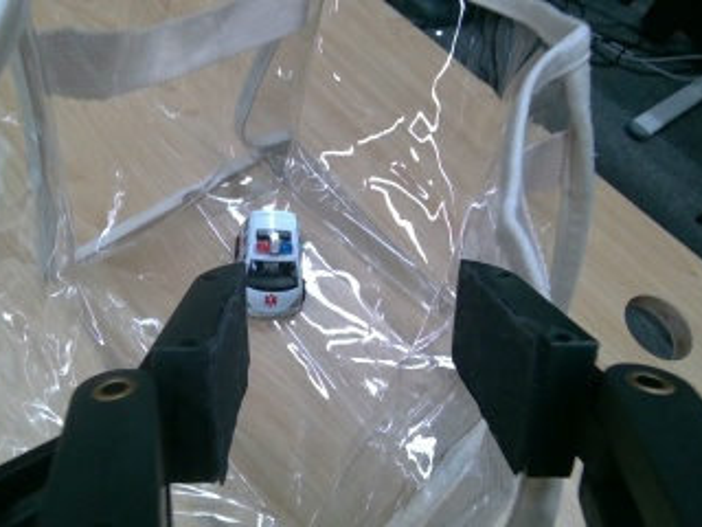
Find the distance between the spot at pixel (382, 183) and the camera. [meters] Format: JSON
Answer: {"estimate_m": 0.365}
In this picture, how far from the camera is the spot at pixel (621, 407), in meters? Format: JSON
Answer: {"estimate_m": 0.063}
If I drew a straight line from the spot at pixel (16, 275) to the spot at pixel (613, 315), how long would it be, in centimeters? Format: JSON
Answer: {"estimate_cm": 39.7}
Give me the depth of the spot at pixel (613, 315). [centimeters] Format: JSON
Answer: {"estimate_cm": 34.9}
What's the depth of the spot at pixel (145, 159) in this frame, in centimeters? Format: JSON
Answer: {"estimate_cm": 33.5}
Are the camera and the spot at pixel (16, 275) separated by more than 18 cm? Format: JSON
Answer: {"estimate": true}
